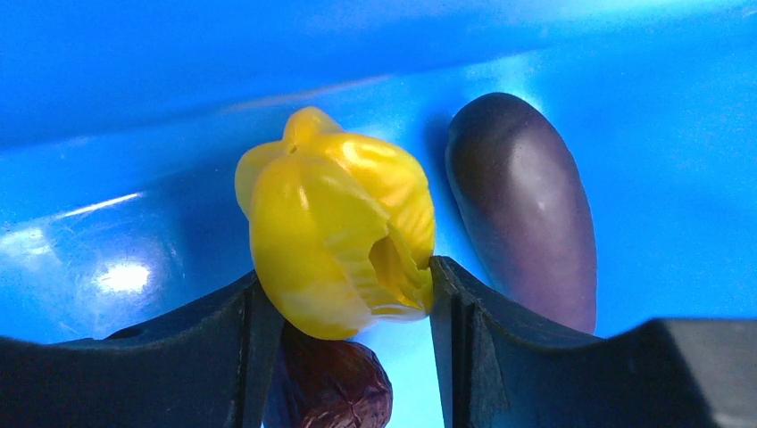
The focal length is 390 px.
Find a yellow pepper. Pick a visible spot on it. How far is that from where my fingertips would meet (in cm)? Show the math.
Where the fingertips would meet: at (357, 262), depth ≈ 14.9 cm
Yellow pepper: at (332, 186), depth ≈ 9.6 cm
Forward = object depth - fingertip depth = 9.6 - 14.9 = -5.3 cm
Right of the fingertips ≈ -0.3 cm
Down from the fingertips ≈ -2.5 cm
Distance = √(forward² + right² + down²) = √((-5.3)² + (-0.3)² + (-2.5)²) = 5.9 cm
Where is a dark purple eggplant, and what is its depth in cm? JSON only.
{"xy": [516, 186], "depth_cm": 13.6}
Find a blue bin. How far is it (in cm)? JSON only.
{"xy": [135, 106], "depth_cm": 12.3}
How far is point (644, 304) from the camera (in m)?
0.183
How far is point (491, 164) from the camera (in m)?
0.135
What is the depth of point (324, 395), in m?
0.128
